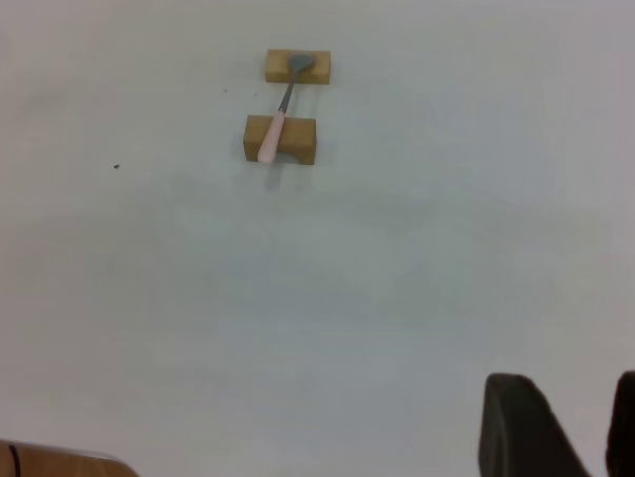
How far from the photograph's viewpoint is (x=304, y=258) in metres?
0.52

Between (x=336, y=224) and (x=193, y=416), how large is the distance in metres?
0.19

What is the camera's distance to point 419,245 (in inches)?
20.54

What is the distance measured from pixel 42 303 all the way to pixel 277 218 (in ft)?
0.63

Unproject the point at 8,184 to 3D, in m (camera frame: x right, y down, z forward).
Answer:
(-0.260, -0.045, 0.545)

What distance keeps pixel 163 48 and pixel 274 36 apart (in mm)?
107

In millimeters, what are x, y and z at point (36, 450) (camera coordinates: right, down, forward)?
(-192, 145, 442)

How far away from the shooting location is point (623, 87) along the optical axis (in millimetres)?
604

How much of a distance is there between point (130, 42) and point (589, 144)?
1.428 ft

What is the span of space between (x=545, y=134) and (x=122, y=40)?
407mm

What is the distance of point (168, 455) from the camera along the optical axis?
0.44 meters

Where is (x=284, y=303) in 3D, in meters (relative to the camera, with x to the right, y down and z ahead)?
(-0.025, 0.050, 0.497)

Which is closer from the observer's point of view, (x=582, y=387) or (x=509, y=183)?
(x=582, y=387)

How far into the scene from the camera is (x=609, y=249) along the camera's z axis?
522 millimetres

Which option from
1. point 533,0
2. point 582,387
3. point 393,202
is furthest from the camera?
point 533,0

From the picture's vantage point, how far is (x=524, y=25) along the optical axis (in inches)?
25.27

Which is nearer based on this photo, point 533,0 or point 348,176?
point 348,176

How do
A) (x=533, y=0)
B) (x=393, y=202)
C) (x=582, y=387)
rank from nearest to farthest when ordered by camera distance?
(x=582, y=387) < (x=393, y=202) < (x=533, y=0)

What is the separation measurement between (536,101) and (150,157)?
352 mm

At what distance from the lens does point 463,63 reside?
0.62 metres

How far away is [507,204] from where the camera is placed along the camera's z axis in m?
0.54

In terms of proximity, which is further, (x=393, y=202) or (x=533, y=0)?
(x=533, y=0)

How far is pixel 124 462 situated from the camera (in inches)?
17.23
